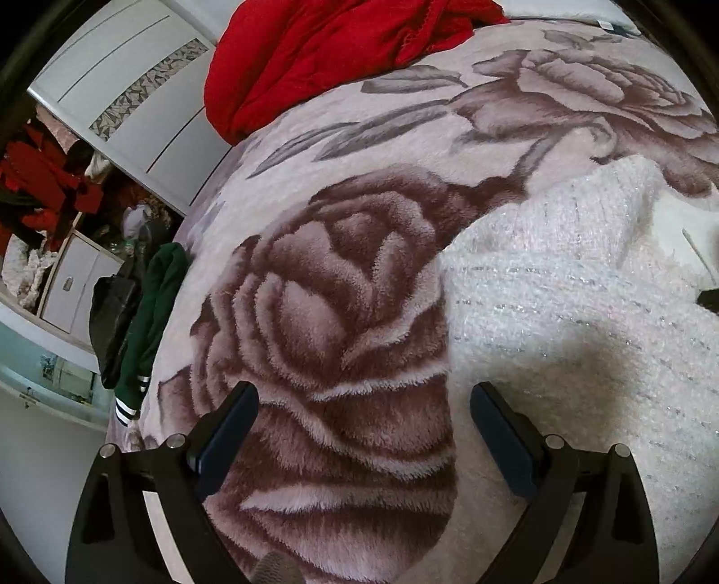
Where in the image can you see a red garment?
[314, 49]

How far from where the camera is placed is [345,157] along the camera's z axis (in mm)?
316

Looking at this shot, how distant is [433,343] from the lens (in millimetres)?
168

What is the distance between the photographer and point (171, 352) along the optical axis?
336mm

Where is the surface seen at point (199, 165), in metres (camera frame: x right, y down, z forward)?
(-0.799, -0.672, 1.040)

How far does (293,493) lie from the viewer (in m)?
0.160

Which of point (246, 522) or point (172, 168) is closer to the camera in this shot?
point (246, 522)

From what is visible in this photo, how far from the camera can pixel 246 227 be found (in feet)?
1.175

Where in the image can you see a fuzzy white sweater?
[561,314]

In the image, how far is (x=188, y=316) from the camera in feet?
1.136

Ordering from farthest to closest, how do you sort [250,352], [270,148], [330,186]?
1. [270,148]
2. [330,186]
3. [250,352]

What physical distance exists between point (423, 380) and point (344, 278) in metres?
0.106

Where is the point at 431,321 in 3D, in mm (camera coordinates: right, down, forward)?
(44, 12, 175)

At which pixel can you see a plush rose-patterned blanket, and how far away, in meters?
(341, 287), 0.221 meters

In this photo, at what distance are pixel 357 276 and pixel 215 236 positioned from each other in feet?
1.078

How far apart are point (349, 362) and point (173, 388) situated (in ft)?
0.921

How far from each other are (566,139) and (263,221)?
0.375 m

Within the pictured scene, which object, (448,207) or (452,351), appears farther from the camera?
(448,207)

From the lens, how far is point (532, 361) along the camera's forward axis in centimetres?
12.6

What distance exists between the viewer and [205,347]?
0.286m
